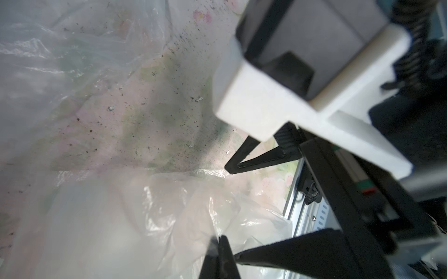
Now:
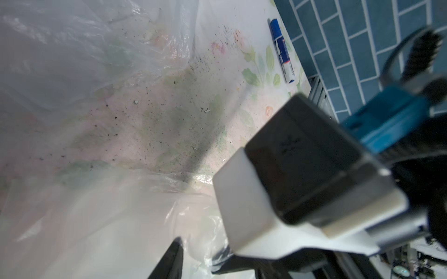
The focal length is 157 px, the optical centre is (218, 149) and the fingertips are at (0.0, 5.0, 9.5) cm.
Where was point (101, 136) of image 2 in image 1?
[80, 155]
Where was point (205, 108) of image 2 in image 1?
[197, 97]
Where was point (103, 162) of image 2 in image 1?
[88, 182]
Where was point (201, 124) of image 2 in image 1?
[194, 117]
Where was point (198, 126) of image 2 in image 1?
[190, 120]
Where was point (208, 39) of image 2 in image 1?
[187, 9]
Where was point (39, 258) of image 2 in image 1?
out of view
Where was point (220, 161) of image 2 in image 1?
[223, 154]
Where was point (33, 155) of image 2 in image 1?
[11, 190]
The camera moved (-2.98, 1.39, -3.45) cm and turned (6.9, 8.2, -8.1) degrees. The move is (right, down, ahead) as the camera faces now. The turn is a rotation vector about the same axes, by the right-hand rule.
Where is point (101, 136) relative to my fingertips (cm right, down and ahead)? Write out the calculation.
Same point in image 1: (80, 155)
Lens distortion: small
Corrected for the turn = (80, 155) rotated by (-6.9, -8.2, 8.1) degrees = (33, 152)
Disparity in x = 33 - 101 = -68 px
Pixels from centre = 33 - 218 = -185 px
Depth = (focal length * move right - pixels from centre * move ahead) / disparity = (157 * (-2.98) - (-185) * (-3.45)) / (-68) = (-467.86 - 638.25) / (-68) = -1106.11 / (-68) = 16.3 cm
Right of the camera = (x - centre x) * depth / focal length = (101 - 218) * 16.3 / 157 = -12.1 cm
Down from the camera = (y - centre y) * depth / focal length = (136 - 149) * 16.3 / 157 = -1.3 cm
Offset = (right, down, depth) - fingertips = (-12.1, -1.3, 16.3) - (0.0, 5.0, 9.5) = (-12.1, -6.3, 6.8) cm
Between the fingers? no
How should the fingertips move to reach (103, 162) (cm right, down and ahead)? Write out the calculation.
Same point in image 1: (88, 182)
Lens distortion: small
Corrected for the turn = (88, 182) rotated by (-6.9, -8.2, 8.1) degrees = (34, 185)
Disparity in x = 34 - 103 = -69 px
Pixels from centre = 34 - 218 = -184 px
Depth = (focal length * move right - pixels from centre * move ahead) / disparity = (157 * (-2.98) - (-184) * (-3.45)) / (-69) = (-467.86 - 634.8) / (-69) = -1102.66 / (-69) = 16.0 cm
Right of the camera = (x - centre x) * depth / focal length = (103 - 218) * 16.0 / 157 = -11.7 cm
Down from the camera = (y - centre y) * depth / focal length = (162 - 149) * 16.0 / 157 = 1.3 cm
Offset = (right, down, depth) - fingertips = (-11.7, 1.3, 16.0) - (0.0, 5.0, 9.5) = (-11.7, -3.7, 6.5) cm
Between the fingers? no
